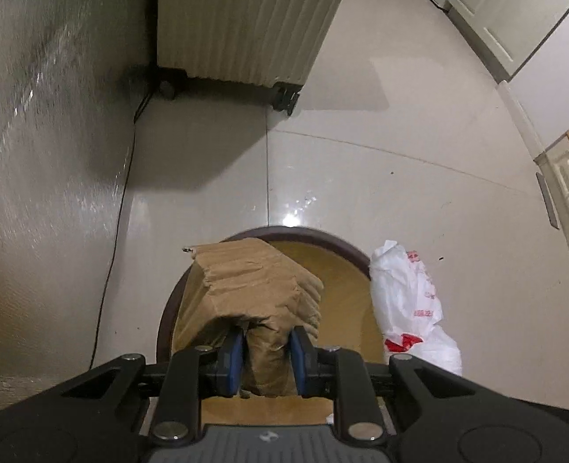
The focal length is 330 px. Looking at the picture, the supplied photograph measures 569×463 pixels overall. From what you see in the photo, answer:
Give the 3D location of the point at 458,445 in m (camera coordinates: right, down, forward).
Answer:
(0.035, 0.041, 0.048)

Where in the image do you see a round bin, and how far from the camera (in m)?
[340,245], 0.328 m

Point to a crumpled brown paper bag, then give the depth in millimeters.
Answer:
(255, 288), 139 millimeters

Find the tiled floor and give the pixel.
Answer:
(401, 132)

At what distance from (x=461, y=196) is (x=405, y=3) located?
4.757ft

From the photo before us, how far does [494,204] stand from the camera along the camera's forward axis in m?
0.857

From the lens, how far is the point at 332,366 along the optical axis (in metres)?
0.096

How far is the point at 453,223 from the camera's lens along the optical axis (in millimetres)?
759

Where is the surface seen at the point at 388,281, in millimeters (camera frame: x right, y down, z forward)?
(76, 36, 232)

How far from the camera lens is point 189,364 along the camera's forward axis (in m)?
0.086

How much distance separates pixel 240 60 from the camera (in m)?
0.636

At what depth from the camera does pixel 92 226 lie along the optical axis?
1.282 feet

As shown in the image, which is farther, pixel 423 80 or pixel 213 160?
pixel 423 80

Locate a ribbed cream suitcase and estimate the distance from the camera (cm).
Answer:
(242, 5), 51.4 cm

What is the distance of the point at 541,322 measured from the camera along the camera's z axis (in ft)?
2.366

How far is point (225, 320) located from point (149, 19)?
0.661 metres

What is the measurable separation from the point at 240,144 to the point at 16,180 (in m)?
0.524

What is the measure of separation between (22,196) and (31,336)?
128 millimetres

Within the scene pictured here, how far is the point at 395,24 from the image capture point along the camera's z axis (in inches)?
49.97

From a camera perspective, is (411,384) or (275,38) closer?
(411,384)

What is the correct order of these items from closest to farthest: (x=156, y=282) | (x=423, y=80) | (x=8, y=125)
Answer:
1. (x=8, y=125)
2. (x=156, y=282)
3. (x=423, y=80)
